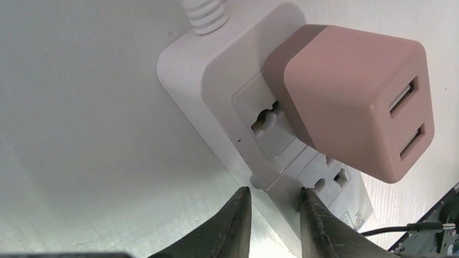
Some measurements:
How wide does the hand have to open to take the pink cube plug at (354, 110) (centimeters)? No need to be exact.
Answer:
Somewhere near 6 cm.
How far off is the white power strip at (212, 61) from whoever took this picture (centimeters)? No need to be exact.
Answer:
10 cm or so.
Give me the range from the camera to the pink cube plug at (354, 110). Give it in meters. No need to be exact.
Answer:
Maybe 0.09 m.
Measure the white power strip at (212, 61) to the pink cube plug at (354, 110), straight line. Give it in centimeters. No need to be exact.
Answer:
roughly 4 cm
